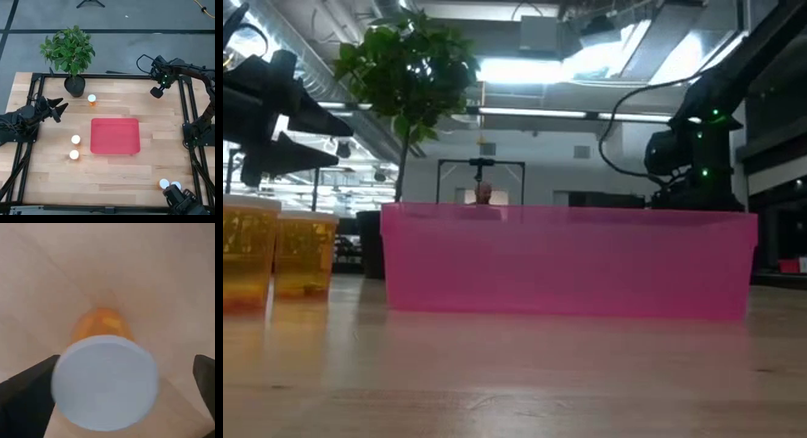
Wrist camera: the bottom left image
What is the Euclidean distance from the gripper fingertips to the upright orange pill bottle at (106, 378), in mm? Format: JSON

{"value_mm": 29}

